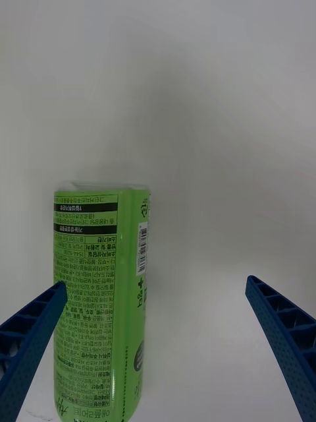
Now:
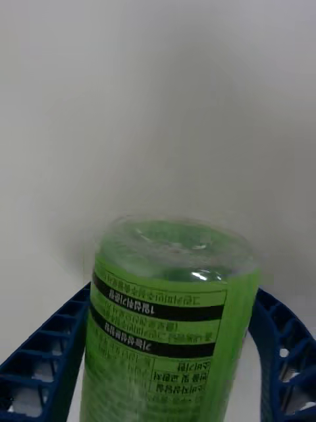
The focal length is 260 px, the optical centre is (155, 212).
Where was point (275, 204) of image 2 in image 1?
[220, 191]
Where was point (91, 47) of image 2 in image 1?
[117, 67]
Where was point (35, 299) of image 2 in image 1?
[34, 243]
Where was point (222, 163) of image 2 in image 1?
[193, 160]
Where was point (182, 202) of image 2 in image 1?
[163, 182]
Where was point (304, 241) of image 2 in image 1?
[234, 215]
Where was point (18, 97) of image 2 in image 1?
[52, 87]
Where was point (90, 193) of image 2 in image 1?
[98, 167]
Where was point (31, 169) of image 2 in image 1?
[53, 142]
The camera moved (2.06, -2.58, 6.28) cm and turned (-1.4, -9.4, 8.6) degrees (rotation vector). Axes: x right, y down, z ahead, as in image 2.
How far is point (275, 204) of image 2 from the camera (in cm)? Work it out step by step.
Same point in image 1: (220, 191)
Lens distortion: small
Corrected for the turn = (220, 191) rotated by (1.4, 9.4, -8.6) degrees = (263, 170)
Parallax in y = 170 - 204 = -34 px
Pixels from centre = 170 - 212 = -42 px
Depth = (focal length * move down - pixels from centre * move ahead) / parallax = (260 * (-2.58) - (-42) * 6.28) / (-34) = (-670.8 - (-263.76)) / (-34) = -407.04 / (-34) = 12.0 cm
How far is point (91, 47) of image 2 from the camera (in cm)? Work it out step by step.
Same point in image 1: (117, 67)
Lens distortion: too large to triangulate
Depth by eye ~ 13.7 cm
